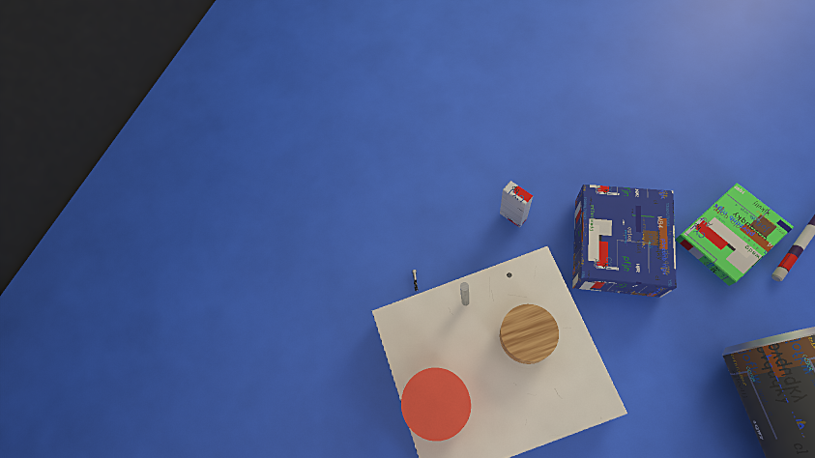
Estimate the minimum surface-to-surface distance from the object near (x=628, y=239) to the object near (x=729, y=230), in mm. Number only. 12
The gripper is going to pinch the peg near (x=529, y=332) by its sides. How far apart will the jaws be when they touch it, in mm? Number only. 41
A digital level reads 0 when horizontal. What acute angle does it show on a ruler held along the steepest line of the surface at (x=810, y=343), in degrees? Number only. 7
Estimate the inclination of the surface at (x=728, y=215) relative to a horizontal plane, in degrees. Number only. 0
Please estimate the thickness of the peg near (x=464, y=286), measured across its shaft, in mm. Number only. 6
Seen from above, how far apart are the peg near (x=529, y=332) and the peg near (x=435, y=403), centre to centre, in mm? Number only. 83
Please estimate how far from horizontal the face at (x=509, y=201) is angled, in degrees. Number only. 90
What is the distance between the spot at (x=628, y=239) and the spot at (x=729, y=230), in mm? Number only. 90
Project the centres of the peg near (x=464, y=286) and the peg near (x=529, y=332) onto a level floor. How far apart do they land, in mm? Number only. 53
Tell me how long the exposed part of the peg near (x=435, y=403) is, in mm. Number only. 53
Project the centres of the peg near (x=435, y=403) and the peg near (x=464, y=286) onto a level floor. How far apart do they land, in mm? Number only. 80
